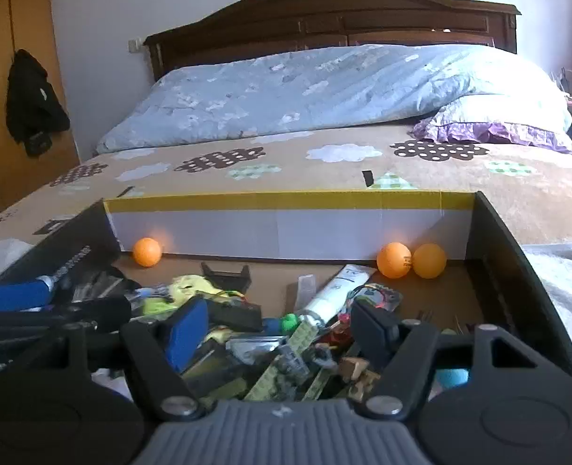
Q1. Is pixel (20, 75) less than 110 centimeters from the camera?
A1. no

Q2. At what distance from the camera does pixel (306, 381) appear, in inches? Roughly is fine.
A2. Close to 8 inches.

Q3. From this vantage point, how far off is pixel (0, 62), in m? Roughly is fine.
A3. Depth: 1.53 meters.

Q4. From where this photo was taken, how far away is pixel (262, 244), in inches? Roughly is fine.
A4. About 17 inches.

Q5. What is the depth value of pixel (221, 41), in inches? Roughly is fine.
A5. It's about 69 inches away.

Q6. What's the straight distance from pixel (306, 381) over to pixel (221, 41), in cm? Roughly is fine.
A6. Just about 197 centimeters.

